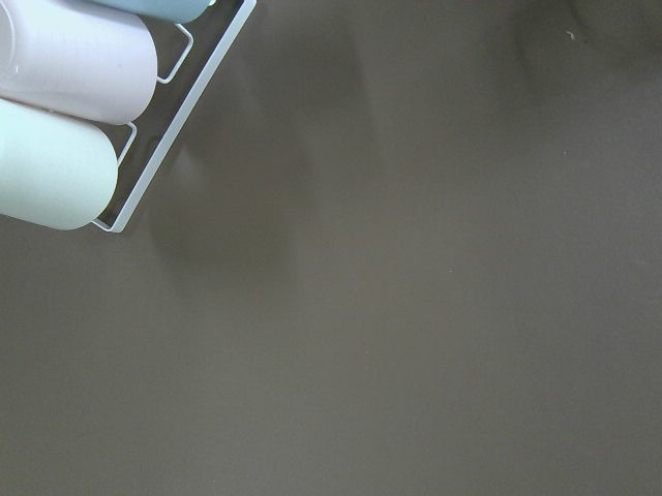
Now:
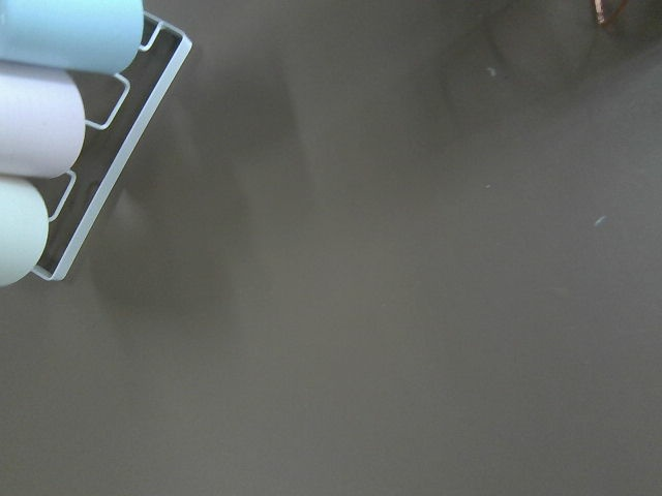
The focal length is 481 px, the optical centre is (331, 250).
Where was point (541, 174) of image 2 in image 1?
[618, 143]
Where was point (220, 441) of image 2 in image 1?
[272, 401]
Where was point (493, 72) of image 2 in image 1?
[573, 36]
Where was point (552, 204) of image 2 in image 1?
[629, 175]
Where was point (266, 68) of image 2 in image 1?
[333, 26]
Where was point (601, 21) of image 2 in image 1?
out of view
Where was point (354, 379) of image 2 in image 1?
[411, 346]
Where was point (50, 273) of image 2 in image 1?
[108, 225]
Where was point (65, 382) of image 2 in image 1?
[119, 335]
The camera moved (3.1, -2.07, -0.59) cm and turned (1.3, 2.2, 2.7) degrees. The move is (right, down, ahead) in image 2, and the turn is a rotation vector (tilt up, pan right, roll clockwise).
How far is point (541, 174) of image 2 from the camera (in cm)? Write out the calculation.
Same point in image 1: (618, 143)
Lens distortion: small
Corrected for the turn = (618, 143) rotated by (-1.3, -2.2, -2.7) degrees = (587, 144)
Shift in x = 587 − 541 = 46 px
Pixels from centre = 587 − 331 = 256 px
Depth = (focal length × move right − pixels from centre × move ahead) / shift = (481 × 3.1 − 256 × (-0.59)) / 46 = (1491.1 − (-151.04)) / 46 = 1642.14 / 46 = 35.7 cm
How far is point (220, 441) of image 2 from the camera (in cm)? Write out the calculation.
Same point in image 1: (272, 401)
Lens distortion: small
Corrected for the turn = (272, 401) rotated by (-1.3, -2.2, -2.7) degrees = (260, 417)
Shift in x = 260 − 220 = 40 px
Pixels from centre = 260 − 331 = -71 px
Depth = (focal length × move right − pixels from centre × move ahead) / shift = (481 × 3.1 − (-71) × (-0.59)) / 40 = (1491.1 − 41.89) / 40 = 1449.21 / 40 = 36.2 cm
